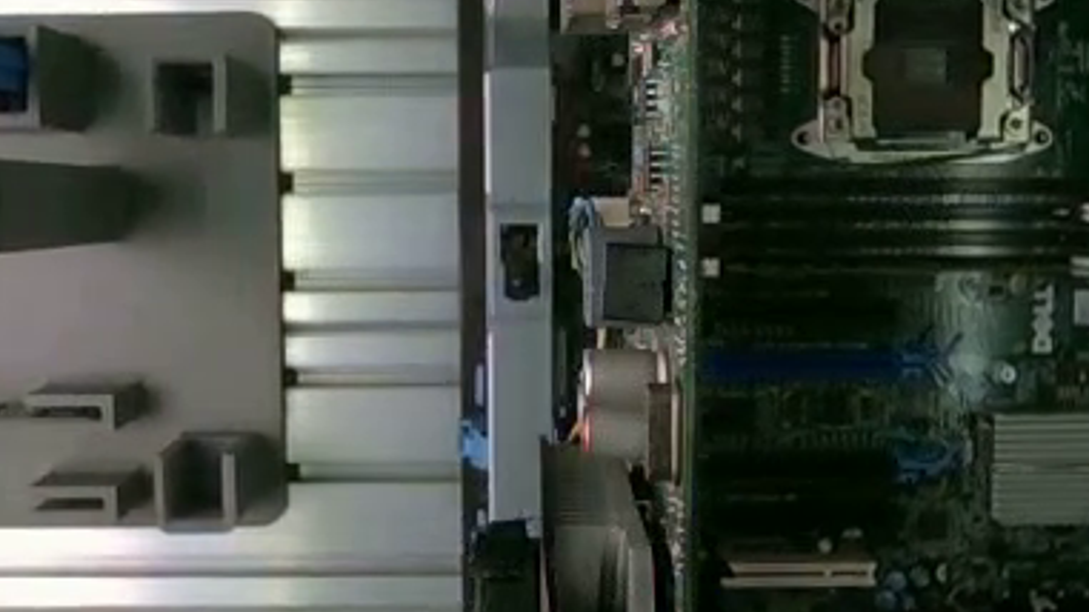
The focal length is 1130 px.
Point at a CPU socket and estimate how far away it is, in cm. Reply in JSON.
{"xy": [921, 47], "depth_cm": 43.4}
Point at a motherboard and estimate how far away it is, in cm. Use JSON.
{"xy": [958, 98], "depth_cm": 43.5}
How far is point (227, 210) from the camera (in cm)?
45.5
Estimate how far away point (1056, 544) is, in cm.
44.8
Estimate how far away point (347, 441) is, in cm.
46.6
